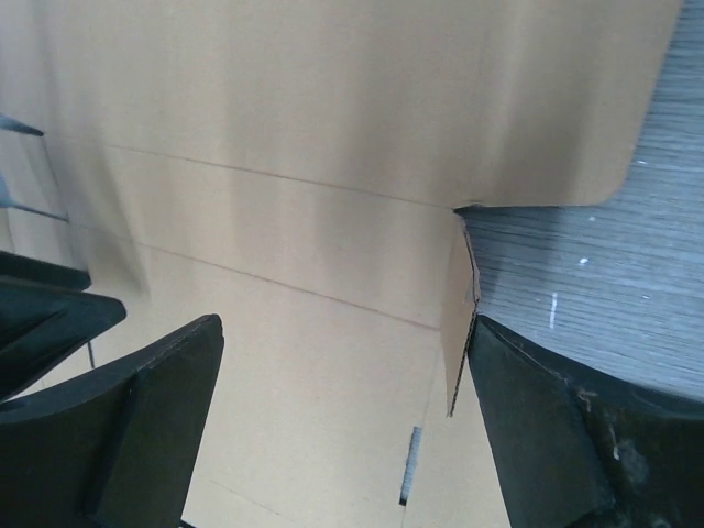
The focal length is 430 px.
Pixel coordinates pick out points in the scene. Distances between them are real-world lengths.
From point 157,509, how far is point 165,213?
0.188m

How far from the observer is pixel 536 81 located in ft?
0.518

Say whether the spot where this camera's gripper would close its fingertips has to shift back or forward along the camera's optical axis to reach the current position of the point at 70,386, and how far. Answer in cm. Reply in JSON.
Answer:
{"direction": "back", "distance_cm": 6.4}

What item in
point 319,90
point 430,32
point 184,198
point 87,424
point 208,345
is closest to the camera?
point 87,424

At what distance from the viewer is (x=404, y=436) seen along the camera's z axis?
23.5cm

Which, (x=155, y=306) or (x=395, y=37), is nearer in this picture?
(x=395, y=37)

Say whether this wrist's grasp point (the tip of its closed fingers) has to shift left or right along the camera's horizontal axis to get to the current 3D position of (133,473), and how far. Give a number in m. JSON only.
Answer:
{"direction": "left", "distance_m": 0.042}

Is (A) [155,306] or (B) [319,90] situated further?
(A) [155,306]

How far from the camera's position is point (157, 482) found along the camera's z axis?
0.327 feet

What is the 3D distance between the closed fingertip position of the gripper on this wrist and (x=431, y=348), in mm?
79

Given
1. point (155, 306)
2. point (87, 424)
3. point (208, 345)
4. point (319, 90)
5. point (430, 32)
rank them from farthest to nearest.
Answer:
1. point (155, 306)
2. point (319, 90)
3. point (430, 32)
4. point (208, 345)
5. point (87, 424)

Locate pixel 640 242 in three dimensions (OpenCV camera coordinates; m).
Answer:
(0.111, -0.010, 0.161)

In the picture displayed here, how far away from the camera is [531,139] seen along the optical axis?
165 mm

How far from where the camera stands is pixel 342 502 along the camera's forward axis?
0.272m

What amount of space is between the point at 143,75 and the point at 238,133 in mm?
66

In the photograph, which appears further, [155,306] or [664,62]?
[155,306]

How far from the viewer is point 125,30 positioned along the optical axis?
223mm

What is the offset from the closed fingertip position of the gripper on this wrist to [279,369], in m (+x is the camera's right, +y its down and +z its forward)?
(-0.037, 0.041, 0.107)

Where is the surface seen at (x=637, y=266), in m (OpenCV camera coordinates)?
(0.112, -0.001, 0.164)

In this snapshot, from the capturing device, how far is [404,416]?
0.231 meters

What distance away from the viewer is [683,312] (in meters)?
0.163

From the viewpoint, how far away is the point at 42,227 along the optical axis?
1.005 feet

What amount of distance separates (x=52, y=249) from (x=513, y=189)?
0.313m

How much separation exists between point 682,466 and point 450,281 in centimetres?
14.2

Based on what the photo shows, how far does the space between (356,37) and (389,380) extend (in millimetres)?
163

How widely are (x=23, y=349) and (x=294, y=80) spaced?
195mm

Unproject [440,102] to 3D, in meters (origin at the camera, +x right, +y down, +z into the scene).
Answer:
(0.038, -0.067, 0.174)
